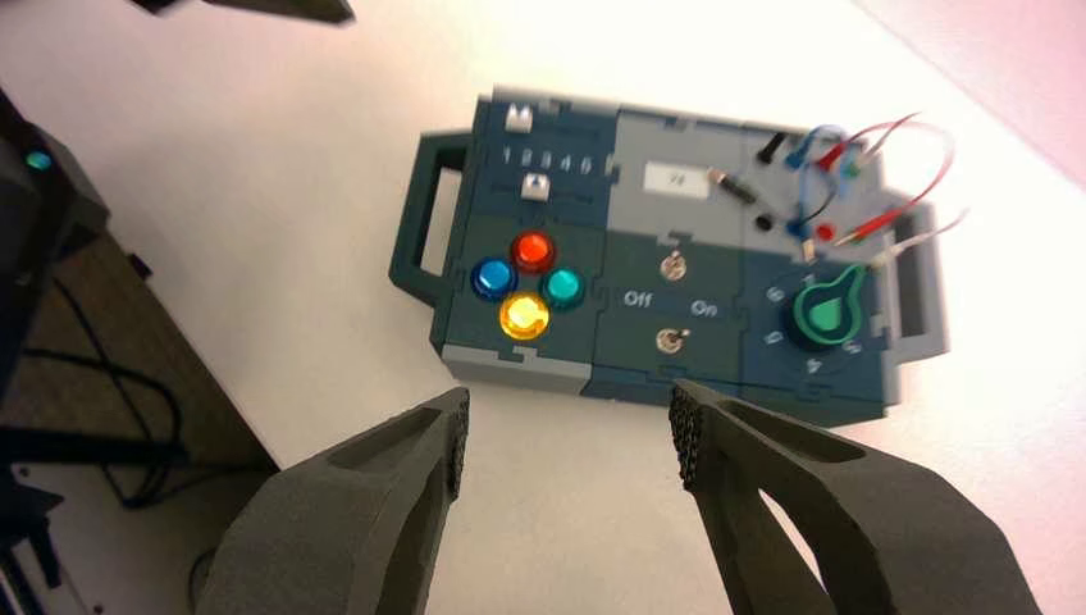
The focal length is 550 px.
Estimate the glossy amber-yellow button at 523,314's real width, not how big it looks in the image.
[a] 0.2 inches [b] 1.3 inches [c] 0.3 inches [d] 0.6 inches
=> b
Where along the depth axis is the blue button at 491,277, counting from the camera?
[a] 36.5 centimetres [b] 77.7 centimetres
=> a
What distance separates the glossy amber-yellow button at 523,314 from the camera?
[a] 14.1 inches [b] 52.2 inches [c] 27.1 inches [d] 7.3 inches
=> a
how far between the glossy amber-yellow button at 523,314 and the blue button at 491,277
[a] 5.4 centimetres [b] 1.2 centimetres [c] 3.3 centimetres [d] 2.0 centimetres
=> c
